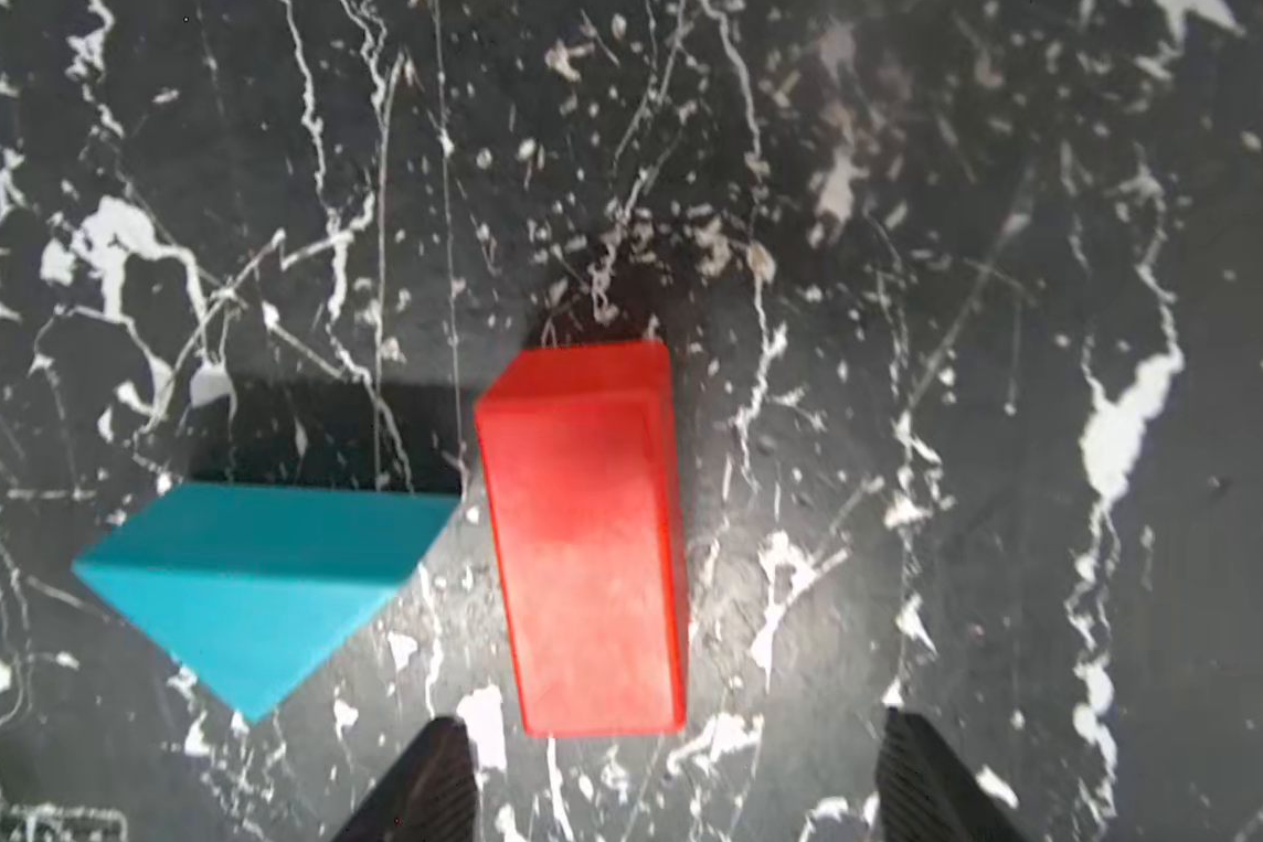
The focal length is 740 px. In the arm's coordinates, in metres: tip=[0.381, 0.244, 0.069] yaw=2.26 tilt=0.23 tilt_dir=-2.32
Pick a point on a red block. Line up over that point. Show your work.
Red block: pixel (588, 543)
Going straight down, the gripper lands at: (722, 535)
Gap right in the picture ≈ -0.021 m
Gap up in the picture ≈ 0.014 m
Picture right, in the arm's axes = (cos(yaw), sin(yaw)) = (cos(2.26), sin(2.26)) = (-0.636, 0.772)
Picture up, in the arm's axes = (-sin(yaw), cos(yaw)) = (-0.772, -0.636)
Move = gap right × picture right + gap up × picture up = -0.021 × (-0.636, 0.772) + 0.014 × (-0.772, -0.636) = (0.003, -0.025) m
New position = tip + move = (0.381, 0.244) + (0.003, -0.025) = (0.384, 0.219) m
Length of the move = √(0.003² + (-0.025)²) = 0.025 m
Lined up before moving (within 0.02 m)? 0.025 ≥ 0.02, so no
